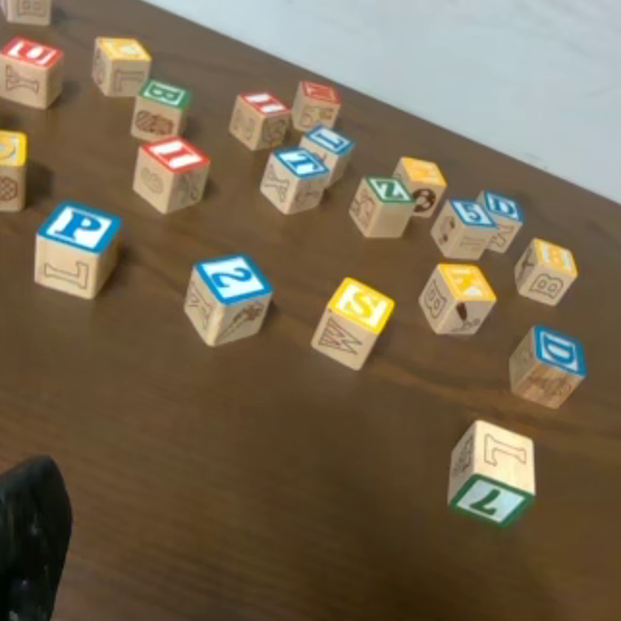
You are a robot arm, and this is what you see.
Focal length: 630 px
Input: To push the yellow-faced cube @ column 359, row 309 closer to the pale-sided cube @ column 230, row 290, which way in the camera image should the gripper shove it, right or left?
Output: left
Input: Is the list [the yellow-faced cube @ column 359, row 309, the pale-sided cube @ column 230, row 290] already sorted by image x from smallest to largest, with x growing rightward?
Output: no
